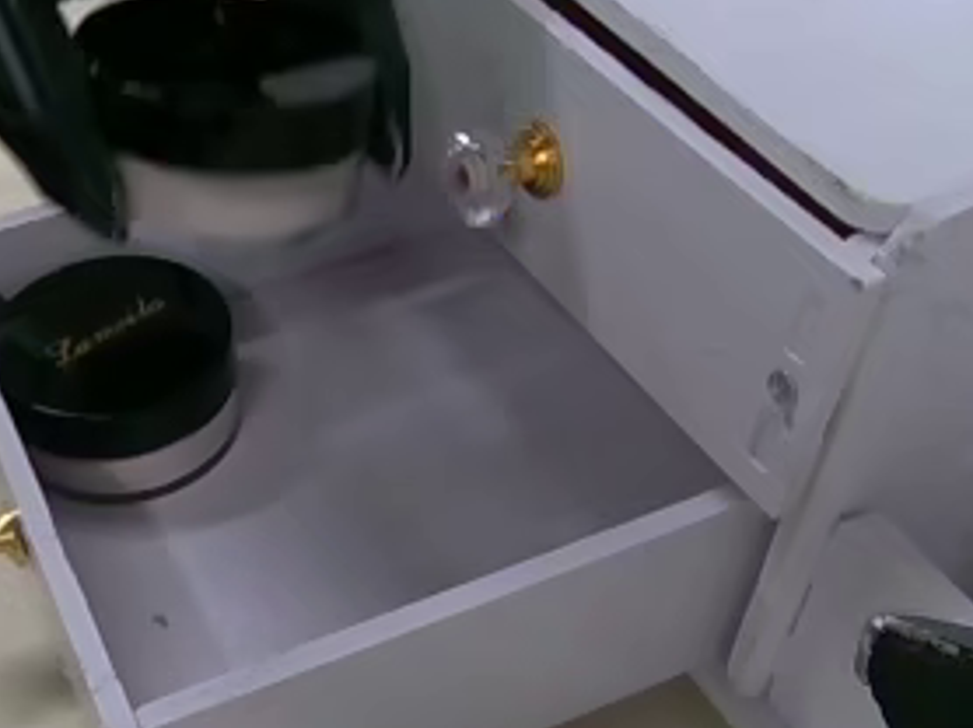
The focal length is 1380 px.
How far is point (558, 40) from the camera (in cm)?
23.3
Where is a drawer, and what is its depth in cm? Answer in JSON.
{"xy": [719, 292], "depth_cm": 21.5}
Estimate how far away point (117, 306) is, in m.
0.298
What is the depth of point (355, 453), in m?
0.307
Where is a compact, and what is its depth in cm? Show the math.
Pixel: (113, 355)
Endpoints: (79, 265), (174, 487)
Size in the image = √((174 - 79)² + (487 - 265)²) = 241 px
True size ≈ 5.5 cm
Distance from the camera = focal length · true size / size in the image = 1380 · 5.5 / 241 = 31.5 cm
